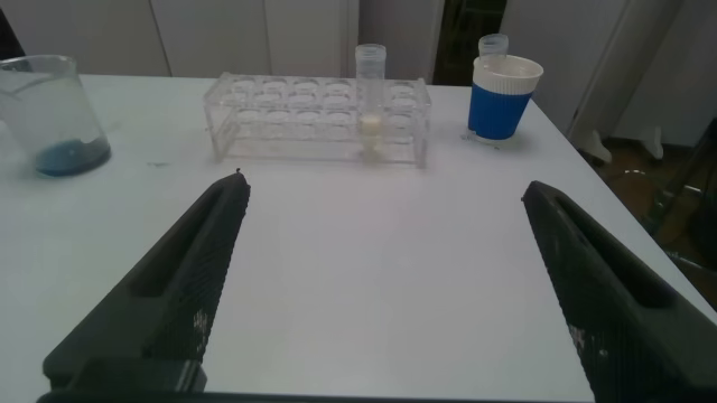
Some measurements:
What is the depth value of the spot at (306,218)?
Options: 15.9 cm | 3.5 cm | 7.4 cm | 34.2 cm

34.2 cm

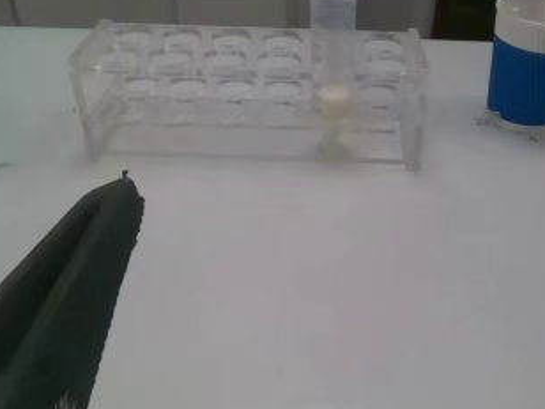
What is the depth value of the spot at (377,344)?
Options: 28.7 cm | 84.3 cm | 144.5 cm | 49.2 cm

28.7 cm

